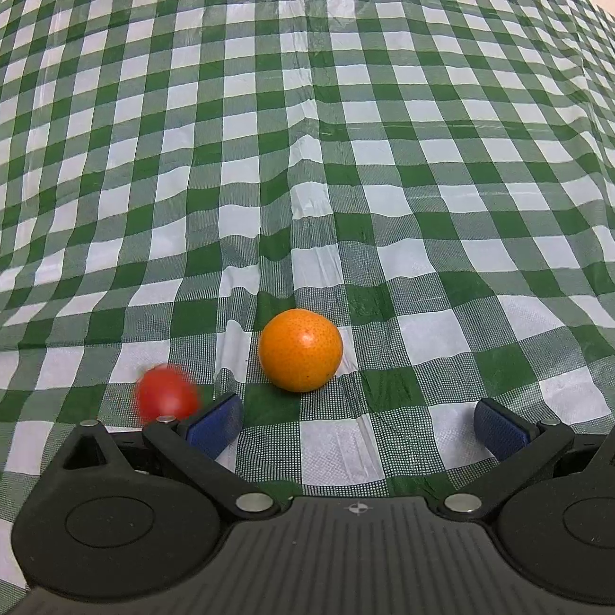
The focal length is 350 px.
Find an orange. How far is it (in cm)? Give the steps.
Pixel: (300, 349)
Edges: (261, 331), (337, 369)
Apparent size = √((337 - 261)² + (369 - 331)²) = 85 px
Physical size ≈ 3.9 cm
Depth = focal length × physical size / apparent size = 350 × 3.9 / 85 = 16.1 cm
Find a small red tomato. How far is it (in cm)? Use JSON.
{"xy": [167, 391], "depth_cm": 12.1}
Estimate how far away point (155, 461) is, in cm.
7.6
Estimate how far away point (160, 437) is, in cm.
7.7
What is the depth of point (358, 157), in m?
0.28
